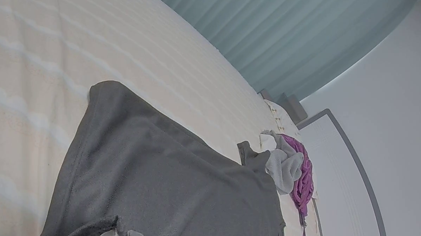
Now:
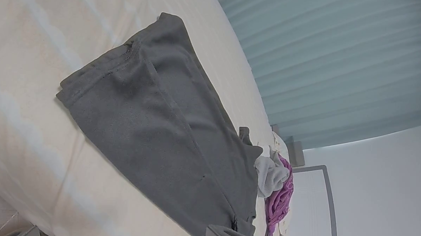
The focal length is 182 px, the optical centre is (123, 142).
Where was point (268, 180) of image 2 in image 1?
[285, 174]
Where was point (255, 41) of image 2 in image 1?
[211, 19]
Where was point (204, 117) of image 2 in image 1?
[196, 190]
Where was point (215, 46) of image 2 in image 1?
[176, 64]
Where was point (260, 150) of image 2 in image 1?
[267, 154]
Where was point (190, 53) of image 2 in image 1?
[149, 117]
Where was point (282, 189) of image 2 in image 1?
[302, 174]
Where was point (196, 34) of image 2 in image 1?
[148, 71]
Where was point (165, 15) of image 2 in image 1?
[97, 88]
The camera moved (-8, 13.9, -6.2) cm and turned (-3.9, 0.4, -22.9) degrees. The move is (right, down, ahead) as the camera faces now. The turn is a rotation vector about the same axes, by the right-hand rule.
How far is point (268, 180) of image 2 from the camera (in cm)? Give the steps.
Match in image 1: (285, 174)
Lens distortion: too large to triangulate
Estimated depth ≈ 56.4 cm
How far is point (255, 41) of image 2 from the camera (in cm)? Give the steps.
Match in image 1: (211, 19)
Lens distortion: too large to triangulate
Estimated depth ≈ 117.1 cm
